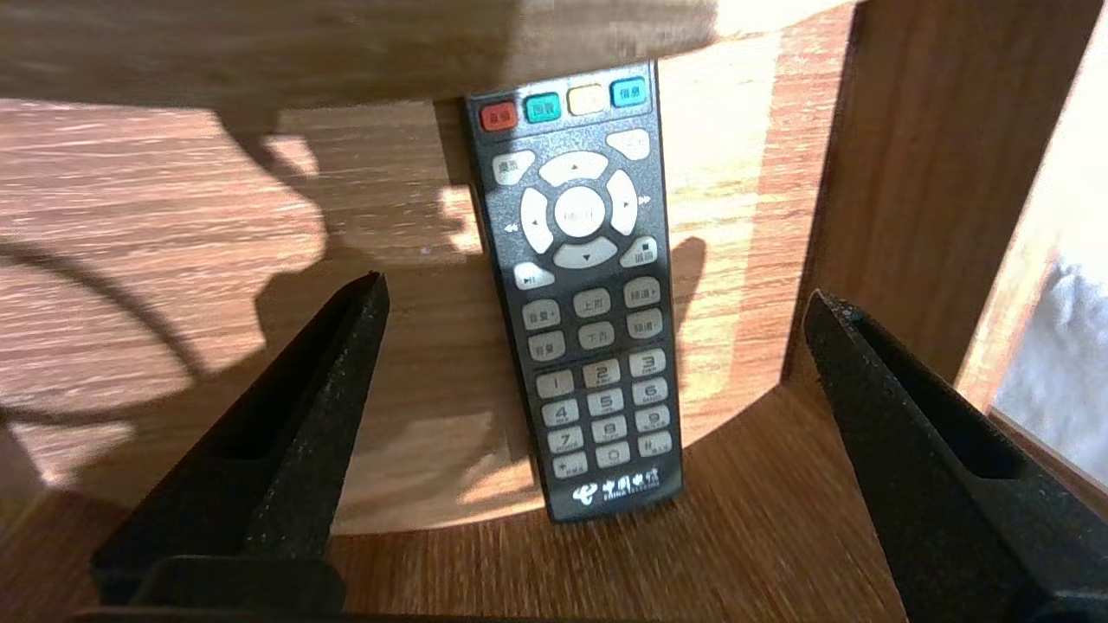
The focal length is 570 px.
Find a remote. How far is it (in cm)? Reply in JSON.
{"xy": [563, 132], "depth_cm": 13.9}
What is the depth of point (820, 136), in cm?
17.1
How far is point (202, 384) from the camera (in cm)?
17.1
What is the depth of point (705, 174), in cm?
17.0
